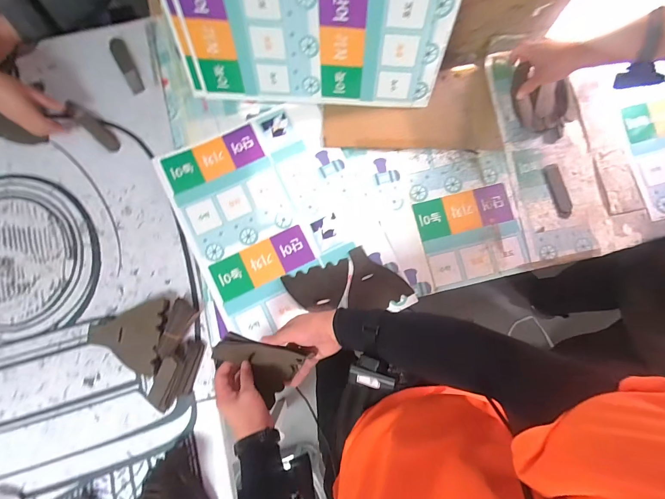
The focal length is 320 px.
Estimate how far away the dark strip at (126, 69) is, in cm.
71.7
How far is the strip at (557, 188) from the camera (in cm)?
71.6
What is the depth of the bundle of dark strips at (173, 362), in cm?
64.9
